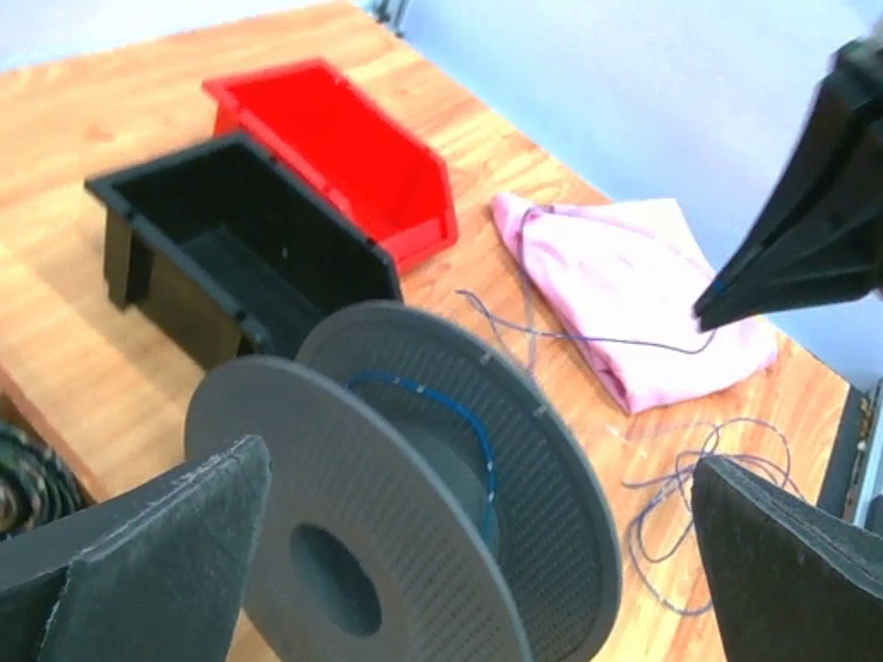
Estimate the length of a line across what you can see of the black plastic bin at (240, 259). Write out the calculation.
Physical size ≈ 15.2 cm
Edge pixels: (108, 295), (342, 217)
Size in pixels = √((342 - 108)² + (295 - 217)²) = 247 px
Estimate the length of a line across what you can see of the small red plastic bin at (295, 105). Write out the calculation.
Physical size ≈ 19.9 cm
Edge pixels: (240, 75), (456, 237)
Size in pixels = √((456 - 240)² + (237 - 75)²) = 270 px
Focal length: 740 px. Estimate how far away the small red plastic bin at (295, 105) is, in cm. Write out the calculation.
Depth = focal length · physical size / size in pixels = 740 · 19.9 / 270 = 54.5 cm
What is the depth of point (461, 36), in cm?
88.7
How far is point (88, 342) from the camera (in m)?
0.441
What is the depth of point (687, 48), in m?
0.768
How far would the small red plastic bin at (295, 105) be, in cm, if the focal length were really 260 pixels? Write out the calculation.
Depth = focal length · physical size / size in pixels = 260 · 19.9 / 270 = 19.2 cm
